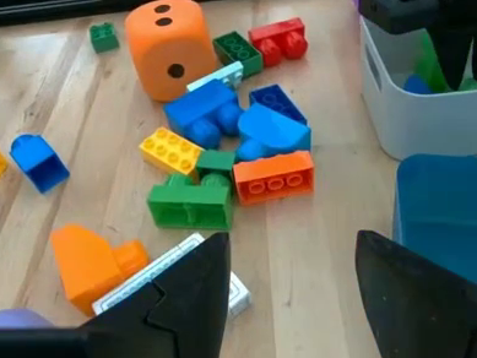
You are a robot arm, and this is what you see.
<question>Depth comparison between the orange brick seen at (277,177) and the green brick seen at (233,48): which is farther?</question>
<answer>green brick</answer>
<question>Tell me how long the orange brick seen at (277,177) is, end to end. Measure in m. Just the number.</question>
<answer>0.064</answer>
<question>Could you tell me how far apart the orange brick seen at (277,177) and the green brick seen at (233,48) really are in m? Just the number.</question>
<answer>0.200</answer>
